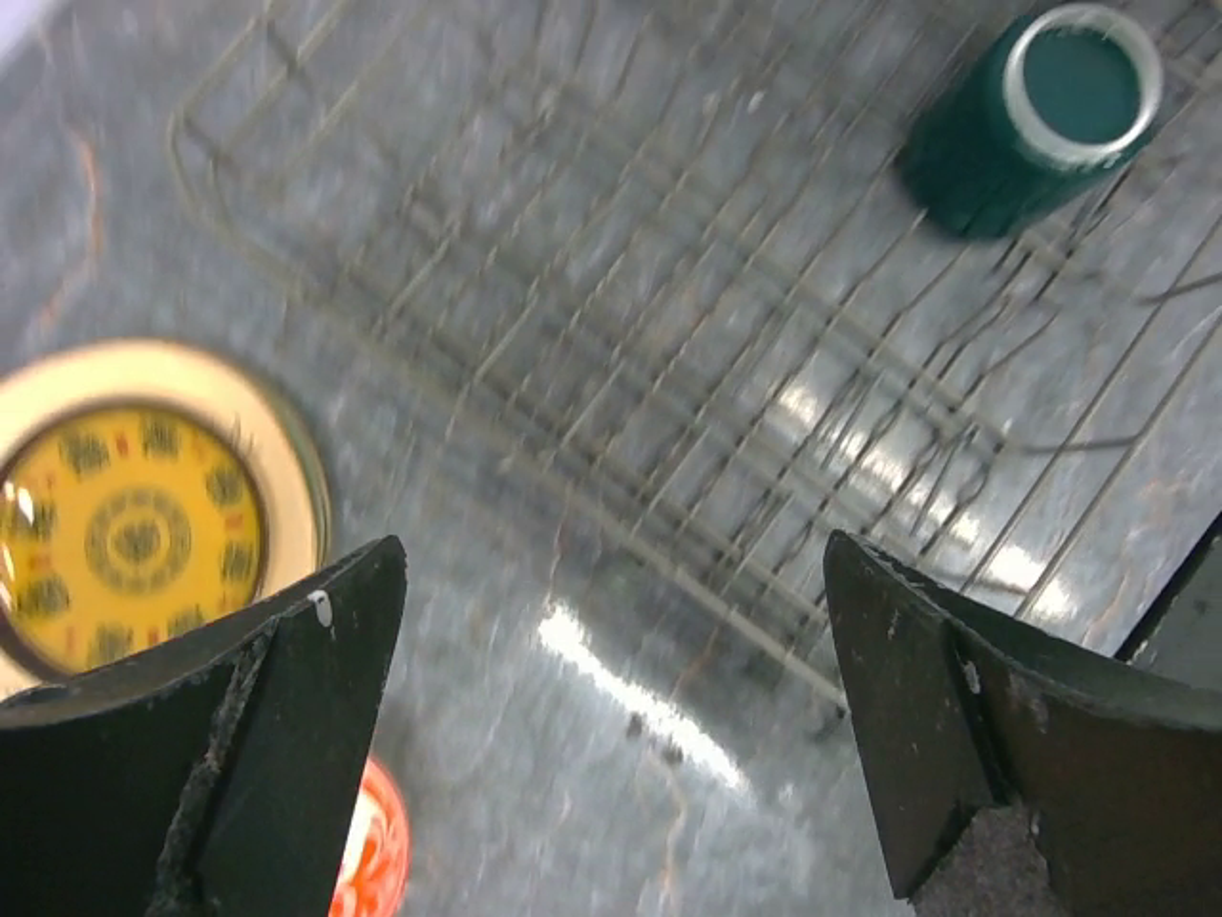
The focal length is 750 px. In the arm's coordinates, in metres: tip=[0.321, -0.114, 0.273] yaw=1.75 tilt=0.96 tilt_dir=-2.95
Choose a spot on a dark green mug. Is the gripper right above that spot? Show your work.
Dark green mug: at (1054, 109)
Going straight down, the gripper lands at: (631, 535)
Error right in the image ≈ 0.192 m
Error up in the image ≈ 0.191 m
Image right, in the arm's axes = (cos(yaw), sin(yaw)) = (cos(1.75), sin(1.75)) = (-0.178, 0.984)
Image up, in the arm's axes = (-sin(yaw), cos(yaw)) = (-0.984, -0.178)
Move = error right × image right + error up × image up = 0.192 × (-0.178, 0.984) + 0.191 × (-0.984, -0.178) = (-0.222, 0.155) m
Target = tip + move = (0.321, -0.114) + (-0.222, 0.155) = (0.099, 0.041) m
Distance to move = √((-0.222)² + 0.155²) = 0.271 m
Lined up (within 0.02 m)? 0.271 ≥ 0.02, so no
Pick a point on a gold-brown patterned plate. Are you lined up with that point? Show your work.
Gold-brown patterned plate: at (163, 486)
Going straight down, the gripper lands at: (631, 535)
Error right in the image ≈ -0.244 m
Error up in the image ≈ 0.027 m
Image right, in the arm's axes = (cos(yaw), sin(yaw)) = (cos(1.75), sin(1.75)) = (-0.178, 0.984)
Image up, in the arm's axes = (-sin(yaw), cos(yaw)) = (-0.984, -0.178)
Move = error right × image right + error up × image up = -0.244 × (-0.178, 0.984) + 0.027 × (-0.984, -0.178) = (0.017, -0.245) m
Target = tip + move = (0.321, -0.114) + (0.017, -0.245) = (0.338, -0.359) m
Distance to move = √(0.017² + (-0.245)²) = 0.246 m
Lined up (within 0.02 m)? 0.246 ≥ 0.02, so no
